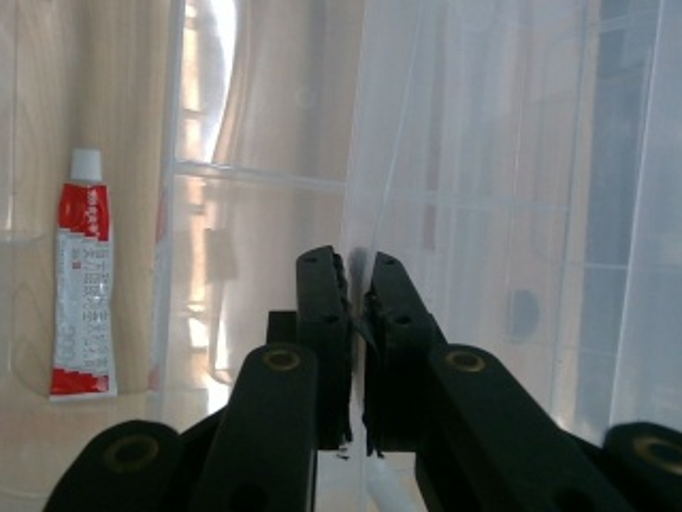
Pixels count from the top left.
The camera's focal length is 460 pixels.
From where the camera stands, is point (299,417) or point (73,208) closer?
Answer:
Point (299,417)
In this picture, how far from the camera is point (182,152)? Roughly is fine.
Answer:
Around 26 cm
Can you measure point (33,37) to point (73,208)? Roughly is fine.
Answer:
Around 9 cm
What's the camera's distance to point (158,137)? Roughly is fine.
Answer:
Around 26 cm
